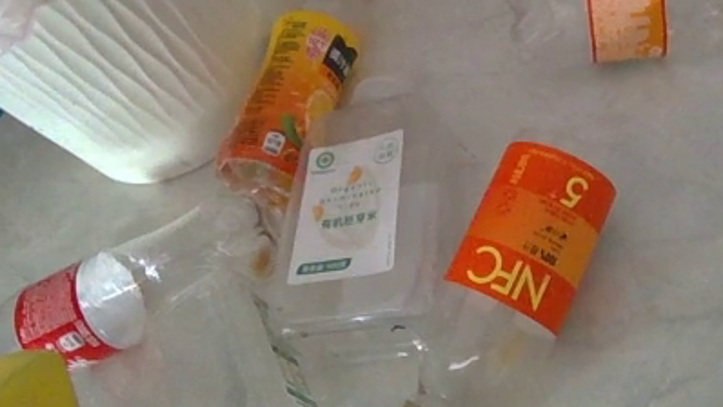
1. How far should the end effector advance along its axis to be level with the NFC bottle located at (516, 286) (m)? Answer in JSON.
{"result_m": 0.18}
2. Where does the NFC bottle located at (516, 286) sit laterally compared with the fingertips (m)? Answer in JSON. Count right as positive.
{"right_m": 0.04}
